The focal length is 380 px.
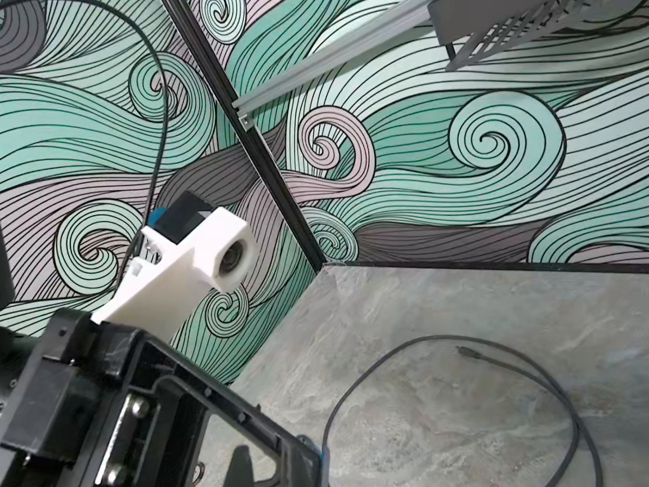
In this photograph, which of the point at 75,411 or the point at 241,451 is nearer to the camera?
the point at 241,451

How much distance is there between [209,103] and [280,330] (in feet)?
1.490

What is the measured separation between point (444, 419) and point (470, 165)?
0.341 metres

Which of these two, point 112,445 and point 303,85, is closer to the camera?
point 112,445

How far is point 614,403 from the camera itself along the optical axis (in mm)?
439

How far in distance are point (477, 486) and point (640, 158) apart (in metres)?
0.396

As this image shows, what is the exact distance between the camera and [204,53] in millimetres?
710

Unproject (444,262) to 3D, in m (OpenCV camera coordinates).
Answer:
(0.212, 0.033, 0.747)

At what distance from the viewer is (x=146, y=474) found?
12.5cm

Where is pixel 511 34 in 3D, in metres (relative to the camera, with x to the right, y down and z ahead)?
(0.153, -0.164, 0.357)

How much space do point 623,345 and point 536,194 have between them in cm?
20.7

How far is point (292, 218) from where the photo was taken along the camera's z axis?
0.867m

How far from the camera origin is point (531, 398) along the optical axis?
473 mm

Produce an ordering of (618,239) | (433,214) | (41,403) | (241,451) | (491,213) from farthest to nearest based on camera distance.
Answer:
(433,214)
(491,213)
(618,239)
(41,403)
(241,451)

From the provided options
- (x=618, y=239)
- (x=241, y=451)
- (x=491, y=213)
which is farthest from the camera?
(x=491, y=213)

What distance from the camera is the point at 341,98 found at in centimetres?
65.7

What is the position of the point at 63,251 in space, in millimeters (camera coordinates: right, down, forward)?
(-416, 11, 546)

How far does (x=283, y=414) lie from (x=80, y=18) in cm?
68.6

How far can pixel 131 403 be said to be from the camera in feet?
0.423

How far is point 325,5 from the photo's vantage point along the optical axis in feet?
1.854

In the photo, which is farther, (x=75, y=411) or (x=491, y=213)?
(x=491, y=213)

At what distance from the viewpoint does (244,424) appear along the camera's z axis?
5.45 inches

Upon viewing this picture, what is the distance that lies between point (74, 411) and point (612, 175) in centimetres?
61.5
